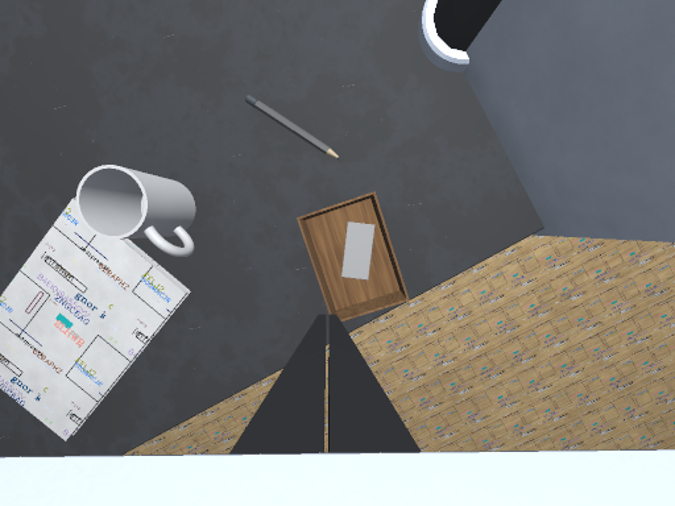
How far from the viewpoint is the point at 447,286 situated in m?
1.283

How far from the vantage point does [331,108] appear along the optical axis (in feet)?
1.107

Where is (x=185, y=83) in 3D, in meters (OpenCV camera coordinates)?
(-0.173, -0.193, 0.342)

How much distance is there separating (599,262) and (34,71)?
171.5cm

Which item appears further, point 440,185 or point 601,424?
point 601,424

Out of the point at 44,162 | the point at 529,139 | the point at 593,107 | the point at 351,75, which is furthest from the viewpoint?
the point at 44,162

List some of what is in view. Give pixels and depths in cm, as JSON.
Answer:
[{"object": "tray", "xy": [331, 258], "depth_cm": 35.0}, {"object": "mug", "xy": [123, 207], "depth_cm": 32.5}, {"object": "block", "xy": [357, 251], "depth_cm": 33.1}, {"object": "book", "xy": [79, 320], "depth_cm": 36.0}, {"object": "pencil", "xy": [290, 127], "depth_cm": 33.3}]

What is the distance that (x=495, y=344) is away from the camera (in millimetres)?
1297

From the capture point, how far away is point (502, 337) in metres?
1.293

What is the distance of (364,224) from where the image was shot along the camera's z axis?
1.078 feet

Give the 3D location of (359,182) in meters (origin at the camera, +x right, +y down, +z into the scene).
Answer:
(0.025, -0.081, 0.344)

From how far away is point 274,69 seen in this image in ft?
1.103

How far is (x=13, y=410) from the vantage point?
15.25 inches

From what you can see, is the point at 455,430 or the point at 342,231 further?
the point at 455,430

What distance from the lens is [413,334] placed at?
130.7cm

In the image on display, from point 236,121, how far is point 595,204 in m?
0.363

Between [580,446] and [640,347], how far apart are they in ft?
1.641

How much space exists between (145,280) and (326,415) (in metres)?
1.240
